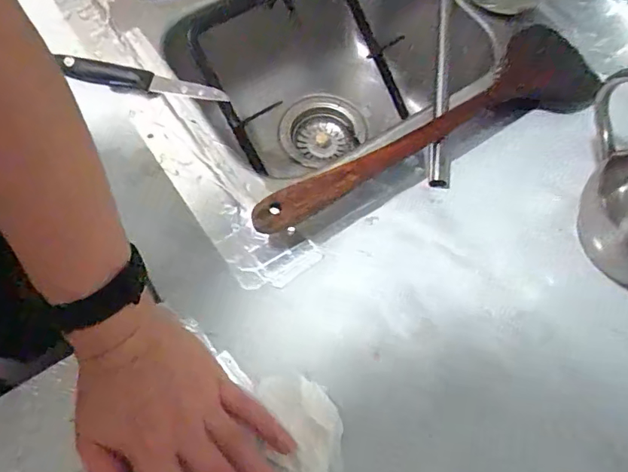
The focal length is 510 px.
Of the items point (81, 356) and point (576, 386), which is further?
point (576, 386)

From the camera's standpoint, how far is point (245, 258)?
420 mm

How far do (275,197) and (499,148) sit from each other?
224 millimetres

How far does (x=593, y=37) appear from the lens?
0.528m

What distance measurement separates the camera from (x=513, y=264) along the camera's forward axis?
428 mm

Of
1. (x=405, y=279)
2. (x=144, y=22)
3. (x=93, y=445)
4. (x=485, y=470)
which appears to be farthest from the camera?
(x=144, y=22)

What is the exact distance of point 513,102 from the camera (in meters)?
0.483

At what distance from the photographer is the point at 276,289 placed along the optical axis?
411mm

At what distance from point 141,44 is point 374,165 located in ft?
0.902

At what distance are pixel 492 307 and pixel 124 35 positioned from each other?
43.8 centimetres

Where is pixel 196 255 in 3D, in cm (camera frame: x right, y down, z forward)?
(-9.7, 1.7, 42.2)

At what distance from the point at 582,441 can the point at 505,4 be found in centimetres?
40.6

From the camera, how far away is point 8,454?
0.353 meters

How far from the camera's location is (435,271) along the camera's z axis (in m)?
0.422

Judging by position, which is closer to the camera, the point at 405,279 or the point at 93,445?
the point at 93,445

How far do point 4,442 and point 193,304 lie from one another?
0.158m

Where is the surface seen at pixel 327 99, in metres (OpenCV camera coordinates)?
(0.018, -0.177, 0.664)

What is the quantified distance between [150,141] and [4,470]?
0.924ft

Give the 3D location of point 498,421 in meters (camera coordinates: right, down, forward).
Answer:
(0.137, 0.138, 0.378)

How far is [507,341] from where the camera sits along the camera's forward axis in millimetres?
400

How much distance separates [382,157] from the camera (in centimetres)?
42.6

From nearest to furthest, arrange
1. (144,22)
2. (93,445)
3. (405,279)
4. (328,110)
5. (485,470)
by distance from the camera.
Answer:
(93,445), (485,470), (405,279), (144,22), (328,110)

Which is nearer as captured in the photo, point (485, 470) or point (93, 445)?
point (93, 445)
